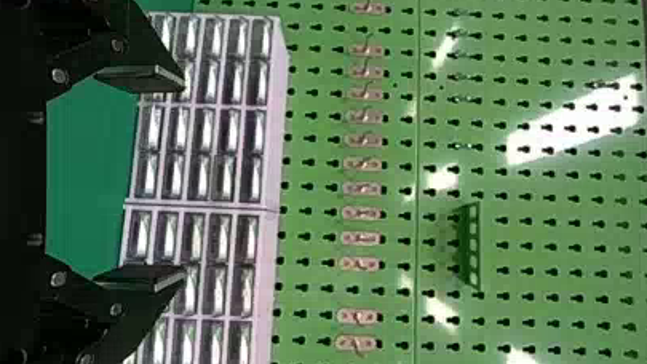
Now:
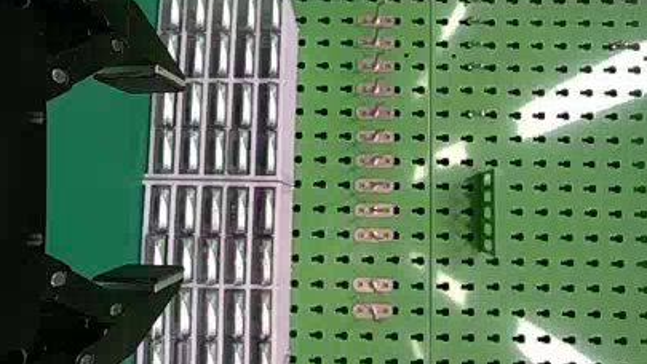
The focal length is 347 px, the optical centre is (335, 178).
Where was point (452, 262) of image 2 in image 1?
[438, 294]
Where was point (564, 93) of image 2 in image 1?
[549, 128]
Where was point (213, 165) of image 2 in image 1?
[196, 191]
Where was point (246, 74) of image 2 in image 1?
[234, 100]
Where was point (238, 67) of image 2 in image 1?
[226, 94]
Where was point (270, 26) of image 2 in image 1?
[260, 54]
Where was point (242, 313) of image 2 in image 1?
[219, 346]
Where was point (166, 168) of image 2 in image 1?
[148, 193]
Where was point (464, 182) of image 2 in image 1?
[450, 213]
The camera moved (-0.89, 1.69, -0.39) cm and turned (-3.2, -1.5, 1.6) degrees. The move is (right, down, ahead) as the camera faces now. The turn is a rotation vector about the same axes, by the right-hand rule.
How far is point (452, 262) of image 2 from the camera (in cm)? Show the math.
Same point in image 1: (438, 294)
Lens distortion: small
Without the rotation = (438, 294) rotated by (3.2, 1.5, -1.6) degrees = (449, 271)
Disparity in y = 271 - 262 = 9 px, too small to triangulate
Depth by eye ~ 68.4 cm
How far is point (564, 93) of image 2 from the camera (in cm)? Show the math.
Same point in image 1: (549, 128)
Lens distortion: small
Without the rotation = (549, 128) rotated by (3.2, 1.5, -1.6) degrees = (562, 101)
Disparity in y = 101 - 93 = 8 px, too small to triangulate
Depth by eye ~ 71.7 cm
